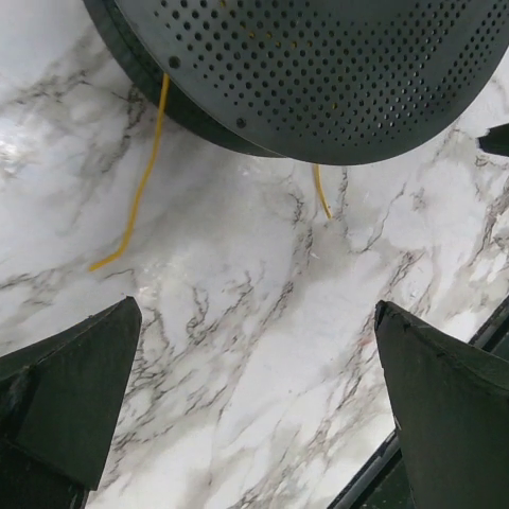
Operator: What's the remaining forward stroke to the dark perforated reel? Give it in millimeters. Roughly is fine. Digits only.
Robot: 75
Operator: Right or left: which way to slide the gripper toward the dark perforated reel?
Robot: right
